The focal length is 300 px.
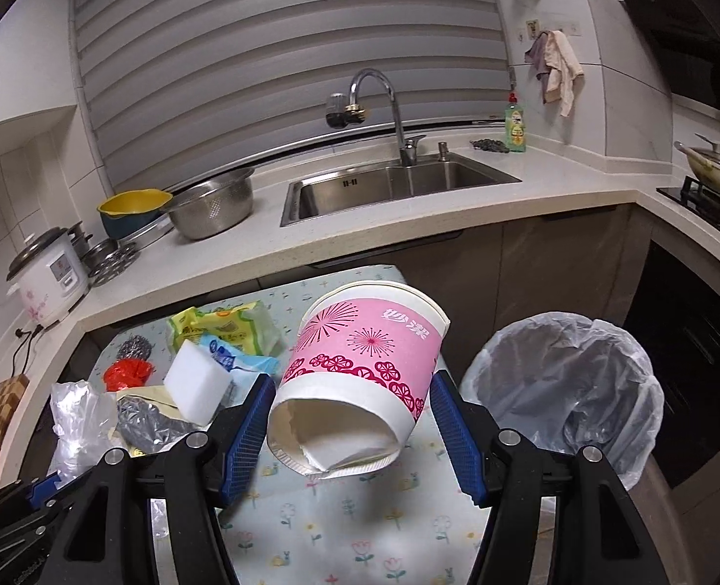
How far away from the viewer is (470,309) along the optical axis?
2.263ft

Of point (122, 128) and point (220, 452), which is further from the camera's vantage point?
point (122, 128)

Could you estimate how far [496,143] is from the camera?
914mm

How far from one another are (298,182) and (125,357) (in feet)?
2.425

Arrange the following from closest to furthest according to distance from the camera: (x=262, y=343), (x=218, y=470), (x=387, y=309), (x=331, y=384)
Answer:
(x=218, y=470), (x=331, y=384), (x=387, y=309), (x=262, y=343)

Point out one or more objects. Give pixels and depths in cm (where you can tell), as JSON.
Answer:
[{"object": "sink", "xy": [390, 190], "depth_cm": 97.7}, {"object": "bin", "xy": [563, 391], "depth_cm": 38.1}, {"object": "pan", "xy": [710, 170]}]

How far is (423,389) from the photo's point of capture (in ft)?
0.351

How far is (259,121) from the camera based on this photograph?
902 millimetres

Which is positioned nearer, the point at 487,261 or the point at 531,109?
the point at 487,261

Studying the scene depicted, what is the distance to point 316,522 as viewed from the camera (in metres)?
0.209

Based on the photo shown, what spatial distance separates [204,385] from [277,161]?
915mm

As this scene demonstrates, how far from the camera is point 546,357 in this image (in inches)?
14.59

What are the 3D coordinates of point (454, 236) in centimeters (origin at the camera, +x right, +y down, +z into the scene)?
(18.3, -10.9, 56.2)

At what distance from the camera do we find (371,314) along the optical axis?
4.99 inches

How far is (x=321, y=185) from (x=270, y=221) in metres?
0.346

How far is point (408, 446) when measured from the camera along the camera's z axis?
260 millimetres

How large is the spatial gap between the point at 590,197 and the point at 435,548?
0.764 m

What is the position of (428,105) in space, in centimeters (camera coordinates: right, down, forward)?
(25.8, -69.9, 96.4)
